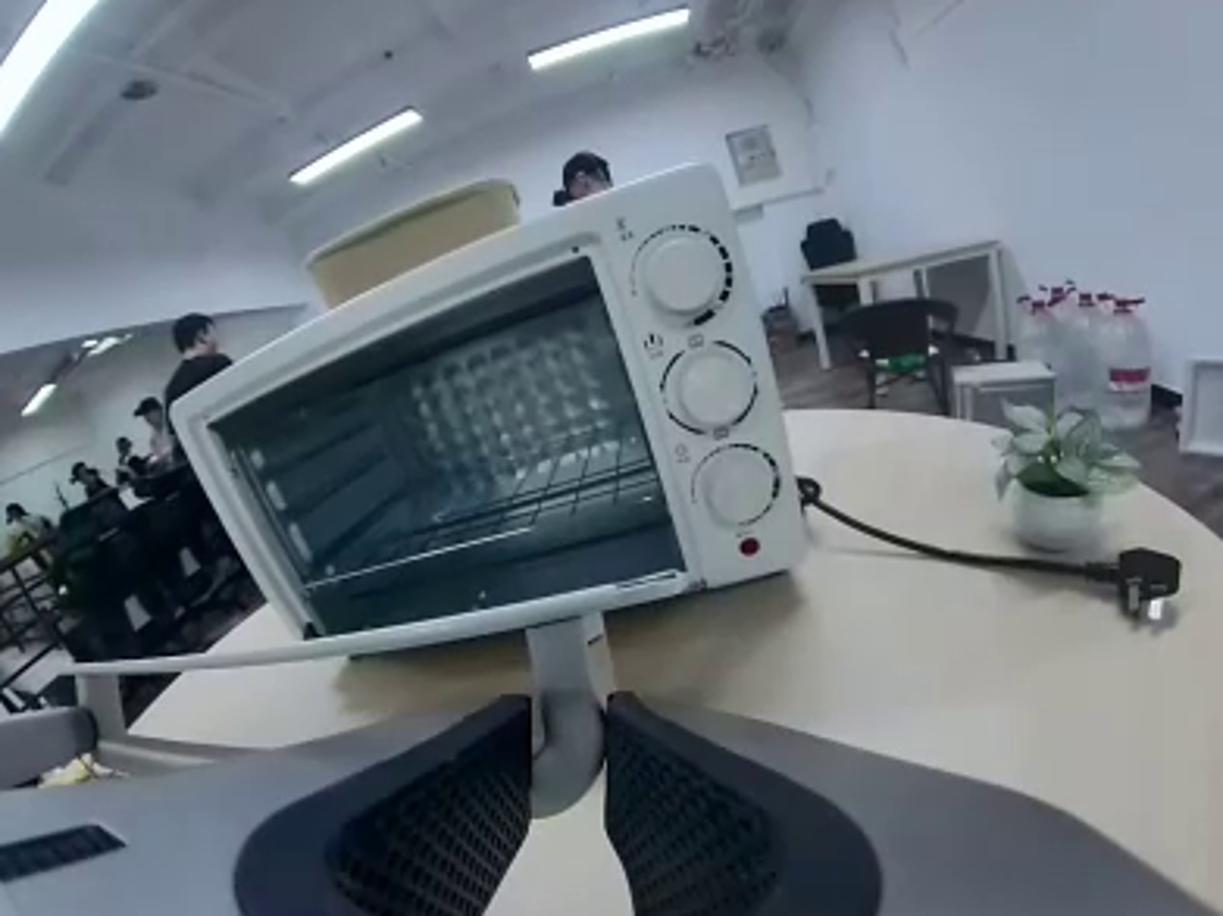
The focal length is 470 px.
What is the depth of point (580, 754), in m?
0.101
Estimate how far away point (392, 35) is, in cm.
256.4
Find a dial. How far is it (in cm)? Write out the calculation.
Pixel: (736, 479)
Opposite edges: (710, 512), (767, 455)
Apparent span = √((767 − 710)² + (512 − 455)²) = 81 px
Actual span ≈ 4.7 cm
Distance = focal length × actual span ÷ apparent span = 470 × 4.7 ÷ 81 = 27.3 cm
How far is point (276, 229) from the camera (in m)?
4.187
